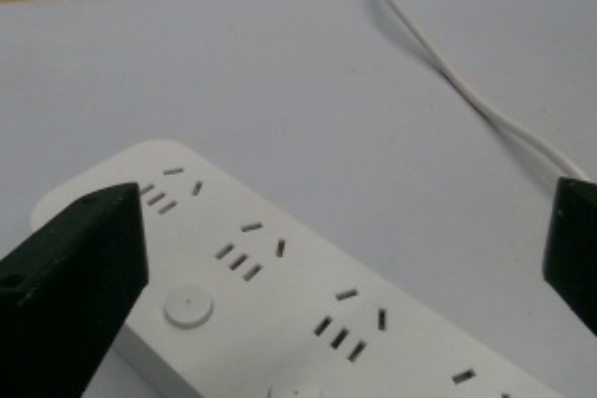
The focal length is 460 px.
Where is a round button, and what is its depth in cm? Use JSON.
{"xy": [190, 301], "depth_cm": 14.3}
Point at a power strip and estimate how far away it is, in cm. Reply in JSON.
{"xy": [273, 339], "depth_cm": 13.9}
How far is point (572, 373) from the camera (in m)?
0.174
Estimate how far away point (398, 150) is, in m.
0.259
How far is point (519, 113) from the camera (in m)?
0.299
